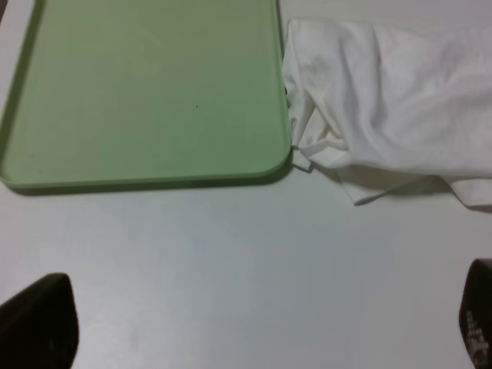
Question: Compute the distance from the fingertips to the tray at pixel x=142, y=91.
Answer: The fingertips are 0.33 m from the tray at pixel x=142, y=91.

